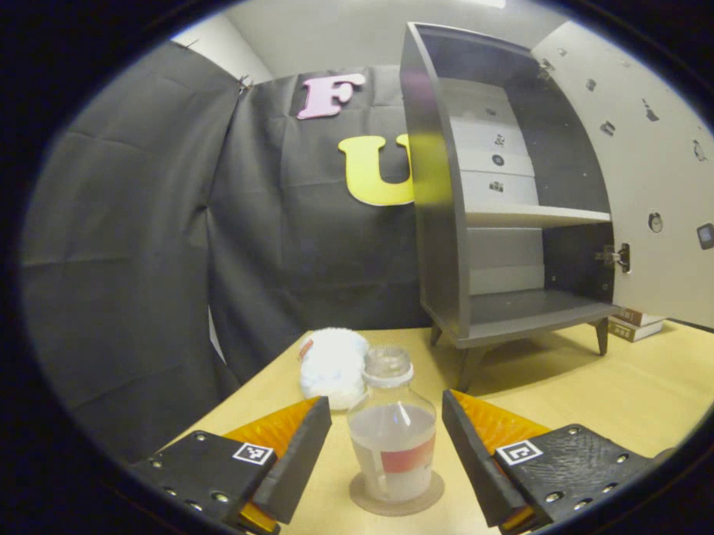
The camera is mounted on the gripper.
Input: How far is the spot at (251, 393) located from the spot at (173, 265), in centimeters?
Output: Approximately 55.9 cm.
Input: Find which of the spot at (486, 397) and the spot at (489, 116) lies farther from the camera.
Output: The spot at (489, 116).
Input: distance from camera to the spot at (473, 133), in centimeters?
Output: Approximately 56.3 cm.
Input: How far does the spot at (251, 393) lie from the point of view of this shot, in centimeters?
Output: Approximately 37.0 cm.
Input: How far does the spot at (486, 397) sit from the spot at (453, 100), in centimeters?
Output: Approximately 88.9 cm.
